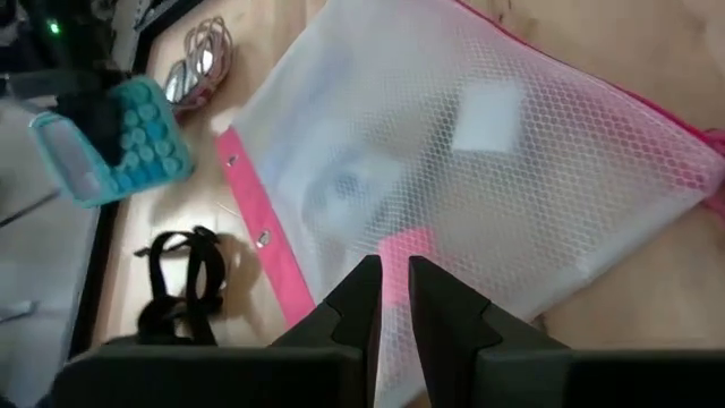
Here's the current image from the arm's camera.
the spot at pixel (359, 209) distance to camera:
10 inches
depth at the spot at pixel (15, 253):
109 inches
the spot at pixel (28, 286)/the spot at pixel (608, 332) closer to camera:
the spot at pixel (608, 332)
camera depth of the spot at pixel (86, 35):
13 inches
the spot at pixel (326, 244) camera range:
10 inches
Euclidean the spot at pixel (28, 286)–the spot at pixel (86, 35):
120 inches
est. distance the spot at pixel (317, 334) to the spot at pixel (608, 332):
7 inches
